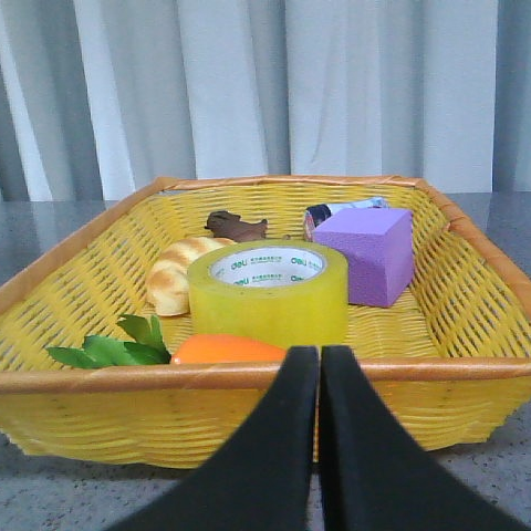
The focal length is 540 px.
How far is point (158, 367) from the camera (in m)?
0.212
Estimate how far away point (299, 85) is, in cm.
69.1
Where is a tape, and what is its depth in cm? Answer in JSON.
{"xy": [276, 292], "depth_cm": 32.9}
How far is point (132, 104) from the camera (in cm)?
73.0
